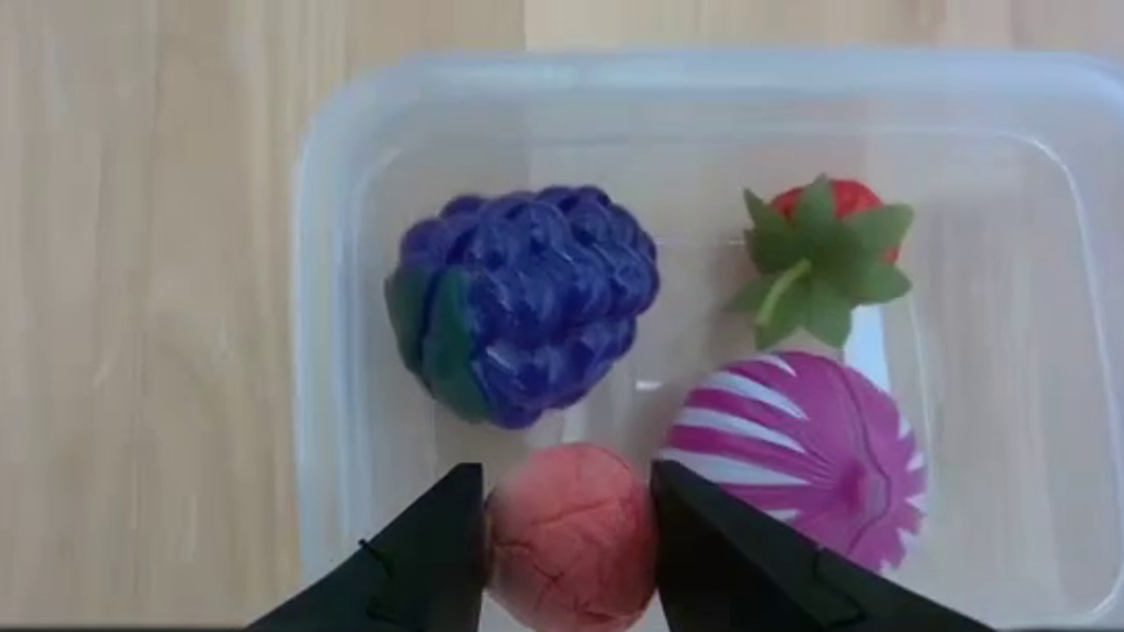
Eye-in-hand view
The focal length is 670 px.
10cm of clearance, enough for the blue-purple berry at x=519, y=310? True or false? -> True.
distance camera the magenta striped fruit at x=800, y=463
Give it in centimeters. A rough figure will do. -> About 13cm.
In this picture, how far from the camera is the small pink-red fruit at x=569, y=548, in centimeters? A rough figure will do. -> About 9cm.
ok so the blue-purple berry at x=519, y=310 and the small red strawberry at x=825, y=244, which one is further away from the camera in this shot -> The small red strawberry.
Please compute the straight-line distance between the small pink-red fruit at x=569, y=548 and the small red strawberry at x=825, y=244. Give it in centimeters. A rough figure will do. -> About 10cm.
